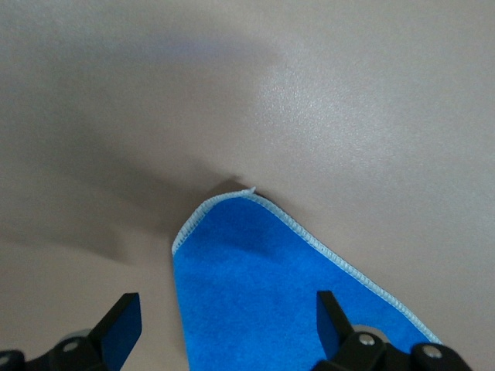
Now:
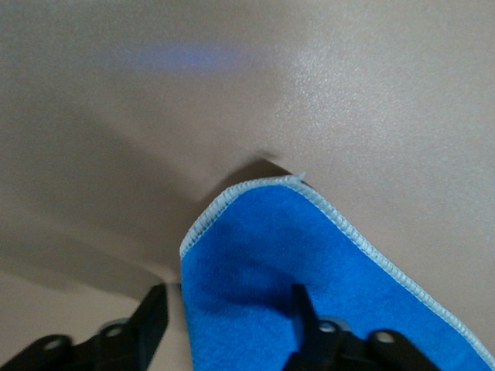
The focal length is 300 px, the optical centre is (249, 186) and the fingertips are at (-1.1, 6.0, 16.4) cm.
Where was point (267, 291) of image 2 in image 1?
[240, 279]
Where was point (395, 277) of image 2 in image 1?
[339, 265]
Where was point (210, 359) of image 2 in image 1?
[197, 330]
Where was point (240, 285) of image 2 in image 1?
[218, 274]
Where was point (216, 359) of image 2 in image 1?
[202, 331]
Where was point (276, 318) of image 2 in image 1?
[248, 300]
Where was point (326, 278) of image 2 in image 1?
[286, 268]
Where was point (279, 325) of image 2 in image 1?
[251, 306]
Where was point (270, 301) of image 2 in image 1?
[242, 287]
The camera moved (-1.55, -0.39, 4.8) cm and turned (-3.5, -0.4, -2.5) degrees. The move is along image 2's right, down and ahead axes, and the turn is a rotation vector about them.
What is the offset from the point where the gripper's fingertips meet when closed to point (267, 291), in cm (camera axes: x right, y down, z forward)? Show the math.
In image 1: (240, 279)
Lens distortion: small
Without the rotation = (240, 279) rotated by (3.5, 0.4, 2.5) degrees = (239, 259)
Disparity in y = 259 - 291 = -32 px
Pixels from centre = 259 - 186 = 73 px
Depth = (focal length · move down - pixels from centre · move ahead) / disparity = (300 · (-0.39) - 73 · 4.8) / (-32) = (-117 - 350.4) / (-32) = -467.4 / (-32) = 14.6 cm
Right of the camera = (x - centre x) · depth / focal length = (267 - 249) · 14.6 / 300 = 0.9 cm
Down from the camera = (y - centre y) · depth / focal length = (291 - 186) · 14.6 / 300 = 5.1 cm
From the fingertips = (right, down, depth) - fingertips = (0.9, 5.1, 14.6) - (-1.1, 6.0, 16.4) = (2.0, -0.9, -1.8) cm
Would closing now pinch that exact spot? maybe
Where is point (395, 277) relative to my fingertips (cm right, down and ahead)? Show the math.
In image 1: (339, 265)
Lens distortion: small
Without the rotation = (339, 265) rotated by (3.5, 0.4, 2.5) degrees = (337, 250)
Disparity in x = 337 - 395 = -58 px
Pixels from centre = 337 - 249 = 88 px
Depth = (focal length · move right - pixels from centre · move ahead) / disparity = (300 · (-1.55) - 88 · 4.8) / (-58) = (-465 - 422.4) / (-58) = -887.4 / (-58) = 15.3 cm
Right of the camera = (x - centre x) · depth / focal length = (395 - 249) · 15.3 / 300 = 7.4 cm
Down from the camera = (y - centre y) · depth / focal length = (277 - 186) · 15.3 / 300 = 4.6 cm
From the fingertips = (right, down, depth) - fingertips = (7.4, 4.6, 15.3) - (-1.1, 6.0, 16.4) = (8.5, -1.4, -1.1) cm
Would closing now pinch that exact spot? no
